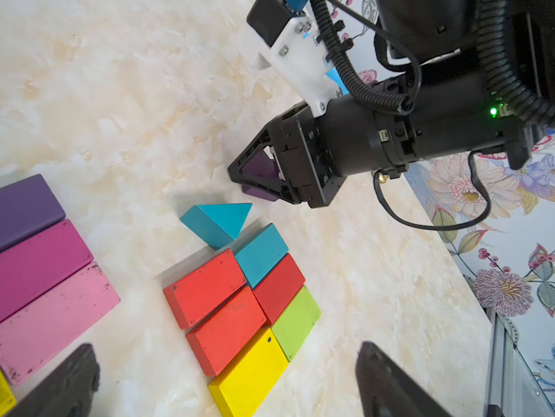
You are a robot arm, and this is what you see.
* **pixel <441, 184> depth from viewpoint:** 0.634 m
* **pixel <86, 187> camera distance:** 0.189 m
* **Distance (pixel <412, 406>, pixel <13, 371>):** 0.165 m
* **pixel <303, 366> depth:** 0.274 m
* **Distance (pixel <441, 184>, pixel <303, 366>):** 0.493 m
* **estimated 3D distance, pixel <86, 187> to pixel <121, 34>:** 0.156 m
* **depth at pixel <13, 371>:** 0.126 m
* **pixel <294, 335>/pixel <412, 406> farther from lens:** Pixel <294, 335>
